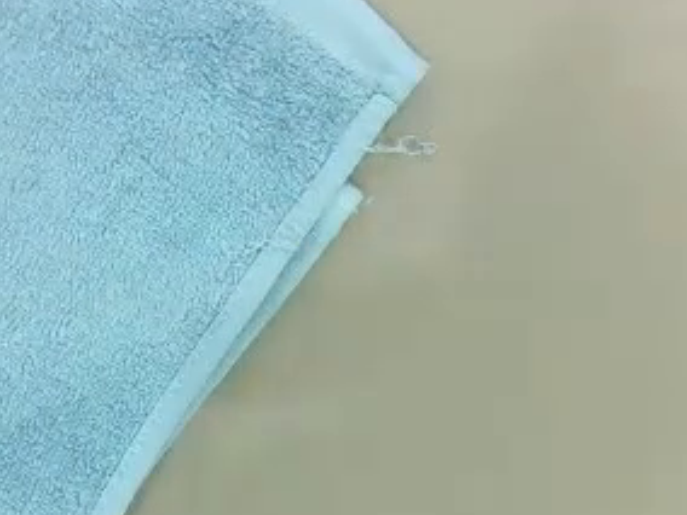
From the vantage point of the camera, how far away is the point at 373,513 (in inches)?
10.23

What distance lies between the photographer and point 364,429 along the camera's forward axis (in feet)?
0.843

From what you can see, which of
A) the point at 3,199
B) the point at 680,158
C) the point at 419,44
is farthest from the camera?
the point at 680,158

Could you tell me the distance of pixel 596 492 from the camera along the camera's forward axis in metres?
0.275

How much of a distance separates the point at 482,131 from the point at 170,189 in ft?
0.302

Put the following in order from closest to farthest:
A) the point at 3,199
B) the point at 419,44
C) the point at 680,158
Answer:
the point at 3,199 < the point at 419,44 < the point at 680,158

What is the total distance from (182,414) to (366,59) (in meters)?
0.114

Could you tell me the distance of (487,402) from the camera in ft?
0.867

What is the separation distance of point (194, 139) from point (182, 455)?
0.091m

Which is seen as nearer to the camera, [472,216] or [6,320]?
[6,320]

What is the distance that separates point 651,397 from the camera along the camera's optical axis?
27.6cm

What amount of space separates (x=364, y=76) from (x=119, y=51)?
0.069m

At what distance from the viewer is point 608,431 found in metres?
0.274

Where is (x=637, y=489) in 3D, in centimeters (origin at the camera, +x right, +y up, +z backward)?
(10.0, -7.6, -27.8)

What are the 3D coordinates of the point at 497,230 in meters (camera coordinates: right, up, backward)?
(0.046, 0.008, -0.260)

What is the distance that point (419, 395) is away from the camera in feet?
0.852

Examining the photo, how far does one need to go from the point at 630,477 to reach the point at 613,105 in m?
0.122

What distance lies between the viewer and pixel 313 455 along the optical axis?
0.835 feet

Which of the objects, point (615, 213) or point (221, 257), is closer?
point (221, 257)

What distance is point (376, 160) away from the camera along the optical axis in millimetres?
251

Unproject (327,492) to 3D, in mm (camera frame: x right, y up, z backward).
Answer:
(-4, -70, -256)

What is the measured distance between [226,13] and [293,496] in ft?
0.466

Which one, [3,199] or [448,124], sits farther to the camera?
[448,124]
